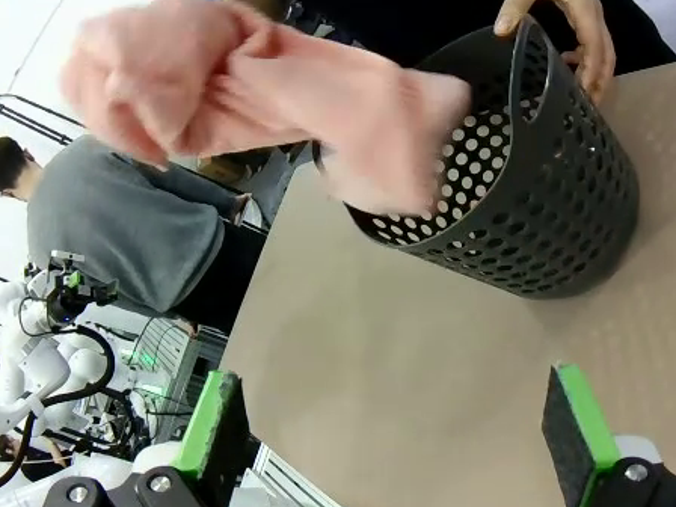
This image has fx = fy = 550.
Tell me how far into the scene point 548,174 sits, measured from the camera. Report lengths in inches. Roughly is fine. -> About 15 in.
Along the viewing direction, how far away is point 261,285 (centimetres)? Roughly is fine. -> Roughly 123 cm.
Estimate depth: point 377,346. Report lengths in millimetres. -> Around 766 mm.
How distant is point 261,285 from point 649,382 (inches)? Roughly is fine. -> Estimated: 37 in.
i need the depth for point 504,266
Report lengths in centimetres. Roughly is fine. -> Around 45 cm.
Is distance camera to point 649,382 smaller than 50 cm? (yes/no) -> yes
